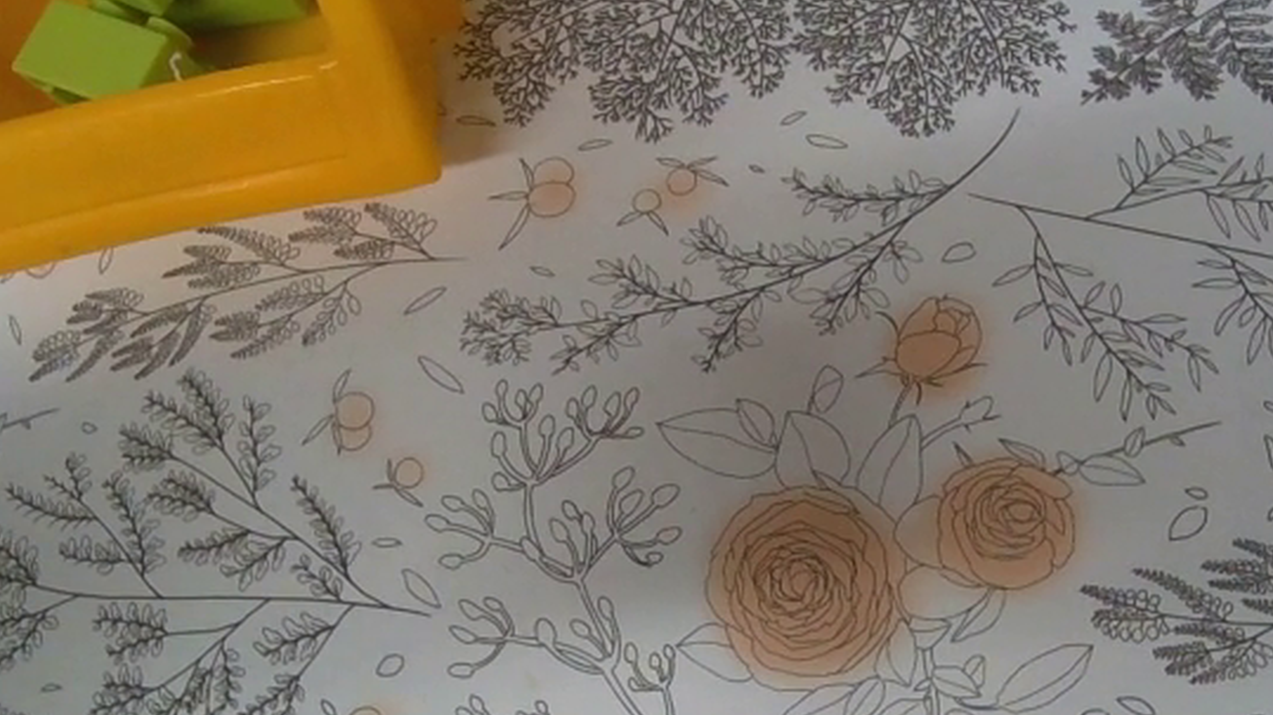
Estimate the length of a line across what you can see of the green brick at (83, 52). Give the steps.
Real size ≈ 3.7 cm
Edge pixels: (23, 49), (190, 59)
Apparent size = sqrt((190 - 23)^2 + (59 - 49)^2) = 167 px
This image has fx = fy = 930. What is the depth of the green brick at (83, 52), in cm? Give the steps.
Depth = focal length * real size / apparent size = 930 * 3.7 / 167 = 20.6 cm
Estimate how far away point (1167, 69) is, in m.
0.20
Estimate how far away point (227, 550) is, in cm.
20.7
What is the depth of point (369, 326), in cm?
21.3
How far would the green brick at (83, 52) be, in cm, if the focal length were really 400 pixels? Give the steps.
Depth = focal length * real size / apparent size = 400 * 3.7 / 167 = 8.9 cm
